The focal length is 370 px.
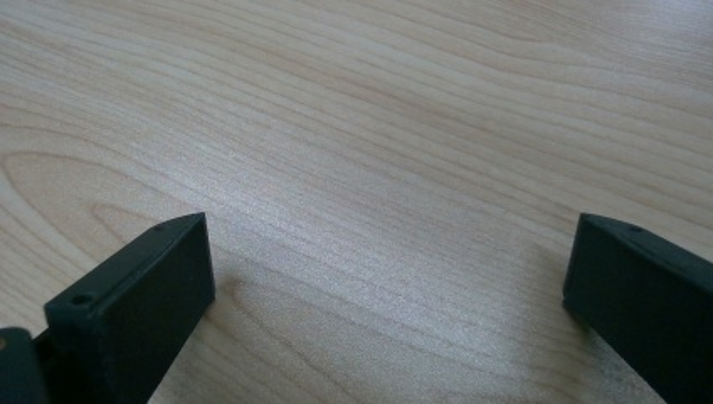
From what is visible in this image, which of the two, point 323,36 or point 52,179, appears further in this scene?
point 323,36

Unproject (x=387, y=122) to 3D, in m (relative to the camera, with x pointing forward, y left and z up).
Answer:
(0.121, -0.011, 0.027)

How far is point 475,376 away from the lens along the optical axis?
0.087 m

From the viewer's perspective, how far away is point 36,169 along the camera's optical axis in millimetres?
114

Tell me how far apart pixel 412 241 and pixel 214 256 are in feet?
0.181

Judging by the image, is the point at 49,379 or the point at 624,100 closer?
the point at 49,379

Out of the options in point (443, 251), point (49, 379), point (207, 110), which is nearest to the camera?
point (49, 379)

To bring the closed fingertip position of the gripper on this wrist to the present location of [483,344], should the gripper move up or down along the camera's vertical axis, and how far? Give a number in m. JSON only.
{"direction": "down", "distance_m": 0.027}

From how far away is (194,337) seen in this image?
91 millimetres

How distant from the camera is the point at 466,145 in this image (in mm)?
116

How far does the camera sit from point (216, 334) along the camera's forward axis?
0.091 m

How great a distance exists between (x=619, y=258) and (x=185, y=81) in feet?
0.451

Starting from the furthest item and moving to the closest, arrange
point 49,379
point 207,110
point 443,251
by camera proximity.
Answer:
point 207,110, point 443,251, point 49,379

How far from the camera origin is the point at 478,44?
0.448ft

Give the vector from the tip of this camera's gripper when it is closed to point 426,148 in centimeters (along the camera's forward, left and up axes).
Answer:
(0.3, -1.4, 2.5)

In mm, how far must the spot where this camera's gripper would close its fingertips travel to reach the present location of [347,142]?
30

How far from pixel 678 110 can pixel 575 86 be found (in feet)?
0.109

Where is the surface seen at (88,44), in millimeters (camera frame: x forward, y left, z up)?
(138, 102, 60)

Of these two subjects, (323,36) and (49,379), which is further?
(323,36)

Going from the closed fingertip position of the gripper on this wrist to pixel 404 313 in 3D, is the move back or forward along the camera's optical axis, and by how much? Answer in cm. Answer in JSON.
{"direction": "back", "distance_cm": 1.9}

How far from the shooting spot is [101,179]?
4.40 inches

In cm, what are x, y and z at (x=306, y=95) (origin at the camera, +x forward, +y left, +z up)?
(12.6, 1.7, 3.7)

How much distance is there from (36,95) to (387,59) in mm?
125

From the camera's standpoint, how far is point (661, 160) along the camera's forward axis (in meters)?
0.114

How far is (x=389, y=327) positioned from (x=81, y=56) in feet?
0.484

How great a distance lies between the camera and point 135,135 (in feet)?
0.391

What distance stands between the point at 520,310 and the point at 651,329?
3.0 cm
